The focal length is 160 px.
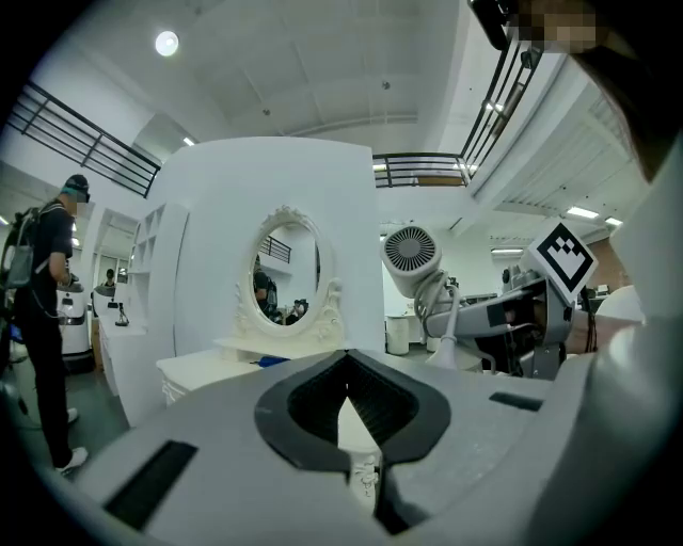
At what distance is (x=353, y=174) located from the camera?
881 mm

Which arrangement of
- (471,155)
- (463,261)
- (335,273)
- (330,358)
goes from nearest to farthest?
(330,358) → (335,273) → (471,155) → (463,261)

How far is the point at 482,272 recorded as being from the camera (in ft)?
11.034

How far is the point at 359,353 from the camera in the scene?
0.099m

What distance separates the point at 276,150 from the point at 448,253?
4.151 m

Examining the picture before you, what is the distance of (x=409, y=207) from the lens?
103.33 inches

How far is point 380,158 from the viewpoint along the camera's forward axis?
2758mm

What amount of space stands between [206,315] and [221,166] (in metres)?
1.345

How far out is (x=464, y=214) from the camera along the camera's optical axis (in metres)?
2.339

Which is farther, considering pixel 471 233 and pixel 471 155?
pixel 471 233

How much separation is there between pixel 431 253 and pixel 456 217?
3.125 m

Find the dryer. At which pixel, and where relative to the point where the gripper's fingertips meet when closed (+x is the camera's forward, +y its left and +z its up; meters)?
(411, 255), offset (0.054, -0.065, 0.071)

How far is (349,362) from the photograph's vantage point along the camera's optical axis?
96mm

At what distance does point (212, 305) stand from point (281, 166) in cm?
107.4

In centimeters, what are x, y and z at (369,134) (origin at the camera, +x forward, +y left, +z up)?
(384.5, -79.7, 402.0)

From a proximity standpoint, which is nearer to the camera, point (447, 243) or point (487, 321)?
point (487, 321)

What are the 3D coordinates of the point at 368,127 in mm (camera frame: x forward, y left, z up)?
(3749, -766, 4239)

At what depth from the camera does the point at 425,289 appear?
16.7 centimetres
